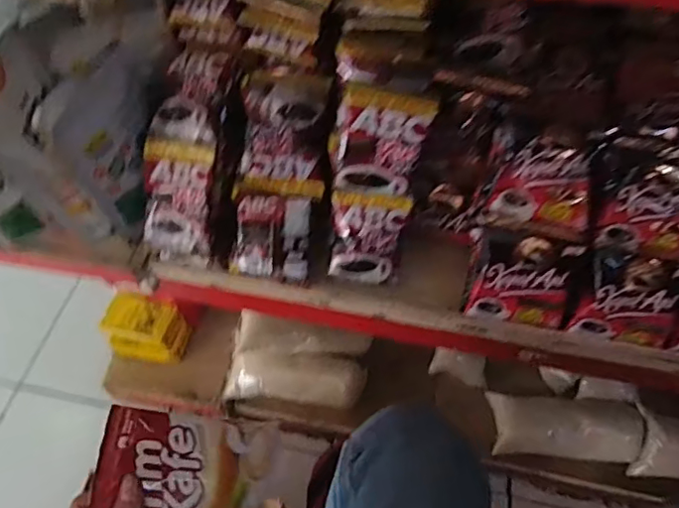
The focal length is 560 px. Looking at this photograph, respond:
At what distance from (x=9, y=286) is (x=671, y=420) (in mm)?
1235

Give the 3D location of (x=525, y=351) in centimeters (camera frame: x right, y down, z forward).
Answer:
(18.5, 9.7, 55.8)

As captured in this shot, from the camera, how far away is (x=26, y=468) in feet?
3.16

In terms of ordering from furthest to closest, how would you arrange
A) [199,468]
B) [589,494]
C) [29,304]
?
[29,304] > [589,494] > [199,468]

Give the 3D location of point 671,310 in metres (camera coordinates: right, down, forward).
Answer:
(0.291, 0.049, 0.490)

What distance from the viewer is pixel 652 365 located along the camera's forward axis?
518 mm

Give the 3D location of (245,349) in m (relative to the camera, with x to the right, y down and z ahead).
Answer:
(-0.148, 0.151, 0.882)

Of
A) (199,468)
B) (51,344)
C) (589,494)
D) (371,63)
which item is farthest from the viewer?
(51,344)

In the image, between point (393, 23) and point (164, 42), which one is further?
point (164, 42)

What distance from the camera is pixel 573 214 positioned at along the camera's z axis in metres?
0.49

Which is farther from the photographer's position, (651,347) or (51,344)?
(51,344)

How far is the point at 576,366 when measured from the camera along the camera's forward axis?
56.2 centimetres

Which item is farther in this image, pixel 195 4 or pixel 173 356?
pixel 173 356

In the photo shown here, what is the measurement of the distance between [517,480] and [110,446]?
72.4 centimetres

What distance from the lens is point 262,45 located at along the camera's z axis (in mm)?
527

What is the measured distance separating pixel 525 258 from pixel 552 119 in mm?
127

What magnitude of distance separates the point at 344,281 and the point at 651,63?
0.35 meters

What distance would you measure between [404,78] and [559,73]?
0.553 feet

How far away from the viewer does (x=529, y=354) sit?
0.56m

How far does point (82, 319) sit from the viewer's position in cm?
105.1

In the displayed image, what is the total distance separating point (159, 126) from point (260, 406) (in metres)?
0.54

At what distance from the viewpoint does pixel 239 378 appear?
2.980 ft

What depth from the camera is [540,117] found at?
1.646 feet
